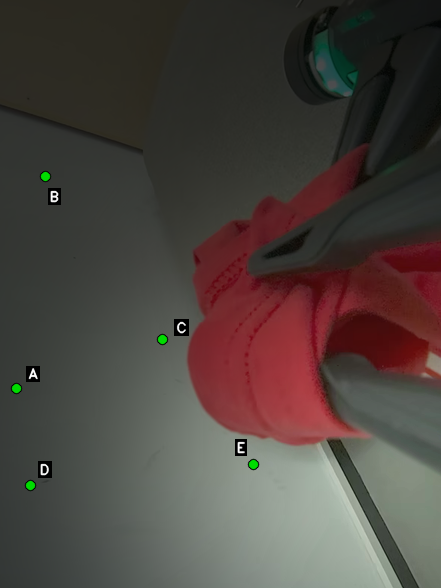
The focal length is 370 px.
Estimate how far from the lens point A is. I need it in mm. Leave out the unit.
605
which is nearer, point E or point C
point E
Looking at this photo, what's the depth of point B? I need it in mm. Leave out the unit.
1175
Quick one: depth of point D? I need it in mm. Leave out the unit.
500
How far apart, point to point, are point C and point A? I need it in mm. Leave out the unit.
308
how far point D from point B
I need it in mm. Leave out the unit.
963
